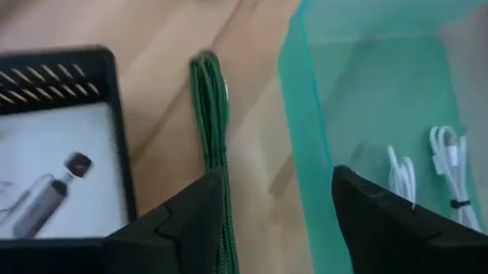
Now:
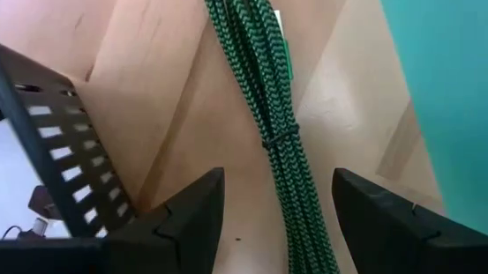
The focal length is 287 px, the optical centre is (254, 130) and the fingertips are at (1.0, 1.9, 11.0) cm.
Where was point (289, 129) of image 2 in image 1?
[221, 150]
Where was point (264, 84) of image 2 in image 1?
[211, 120]
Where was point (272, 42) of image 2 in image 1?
[220, 100]
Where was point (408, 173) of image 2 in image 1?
[286, 194]
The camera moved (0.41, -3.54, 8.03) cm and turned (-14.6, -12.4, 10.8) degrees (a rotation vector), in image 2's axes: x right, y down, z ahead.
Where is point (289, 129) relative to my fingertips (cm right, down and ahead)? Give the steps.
Same point in image 1: (221, 150)
Lens distortion: small
Without the rotation = (221, 150) rotated by (14.6, 12.4, -10.8) degrees = (281, 76)
Disparity in y = 76 - 129 = -53 px
Pixels from centre = 76 - 130 = -54 px
Depth = (focal length × move down - pixels from centre × move ahead) / disparity = (287 × (-3.54) - (-54) × 8.03) / (-53) = (-1015.98 - (-433.62)) / (-53) = -582.36 / (-53) = 11.0 cm
Right of the camera = (x - centre x) × depth / focal length = (289 - 254) × 11.0 / 287 = 1.3 cm
Down from the camera = (y - centre y) × depth / focal length = (129 - 130) × 11.0 / 287 = 0.0 cm
Offset = (right, down, depth) - fingertips = (1.3, 0.0, 11.0) - (1.0, 1.9, 11.0) = (0.3, -1.9, 0.0) cm
Would closing now pinch that exact spot? maybe
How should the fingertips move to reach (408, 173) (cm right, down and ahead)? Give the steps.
Same point in image 1: (286, 194)
Lens distortion: small
Without the rotation = (286, 194) rotated by (14.6, 12.4, -10.8) degrees = (355, 108)
Disparity in y = 108 - 173 = -65 px
Pixels from centre = 108 - 130 = -22 px
Depth = (focal length × move down - pixels from centre × move ahead) / disparity = (287 × (-3.54) - (-22) × 8.03) / (-65) = (-1015.98 - (-176.66)) / (-65) = -839.32 / (-65) = 12.9 cm
Right of the camera = (x - centre x) × depth / focal length = (408 - 254) × 12.9 / 287 = 6.9 cm
Down from the camera = (y - centre y) × depth / focal length = (173 - 130) × 12.9 / 287 = 1.9 cm
Offset = (right, down, depth) - fingertips = (6.9, 1.9, 12.9) - (1.0, 1.9, 11.0) = (5.9, 0.0, 1.9) cm
Would closing now pinch that exact spot? no
